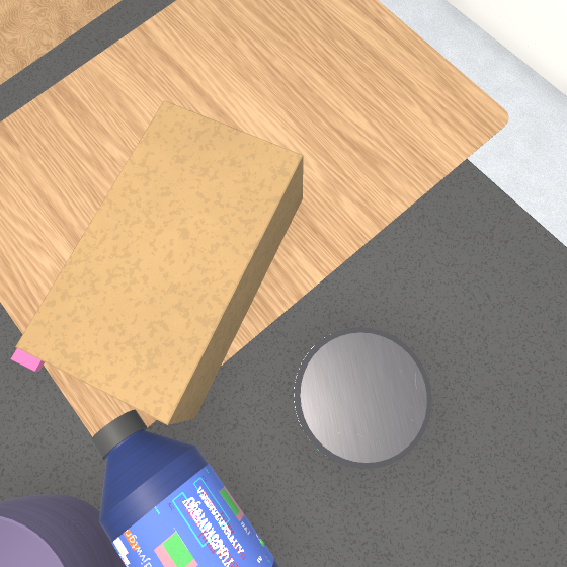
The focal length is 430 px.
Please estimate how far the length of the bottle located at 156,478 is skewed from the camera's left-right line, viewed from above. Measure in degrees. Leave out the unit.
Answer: 52
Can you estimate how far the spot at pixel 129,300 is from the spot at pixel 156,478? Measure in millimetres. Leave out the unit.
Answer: 99
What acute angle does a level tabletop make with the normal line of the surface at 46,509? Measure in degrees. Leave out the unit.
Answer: 2
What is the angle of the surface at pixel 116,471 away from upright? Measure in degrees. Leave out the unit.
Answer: 52
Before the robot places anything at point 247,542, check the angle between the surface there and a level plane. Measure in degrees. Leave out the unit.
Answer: 68
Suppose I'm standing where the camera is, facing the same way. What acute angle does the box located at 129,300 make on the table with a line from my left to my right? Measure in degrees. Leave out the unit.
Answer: 65
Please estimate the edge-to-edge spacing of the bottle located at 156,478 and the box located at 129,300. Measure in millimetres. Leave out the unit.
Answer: 7
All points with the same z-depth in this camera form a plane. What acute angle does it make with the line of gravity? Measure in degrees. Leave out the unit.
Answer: 76
